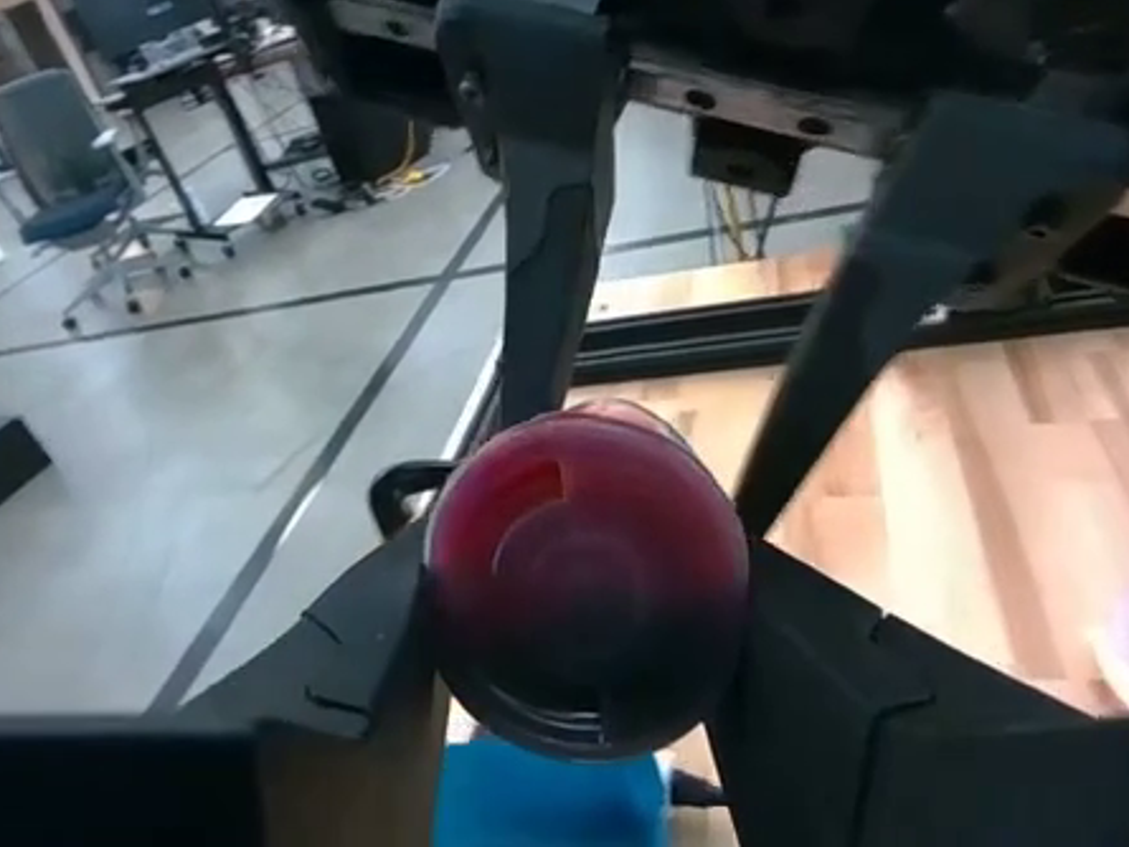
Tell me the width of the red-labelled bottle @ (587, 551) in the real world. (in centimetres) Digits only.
3.2

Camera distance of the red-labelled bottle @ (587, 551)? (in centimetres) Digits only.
8.1

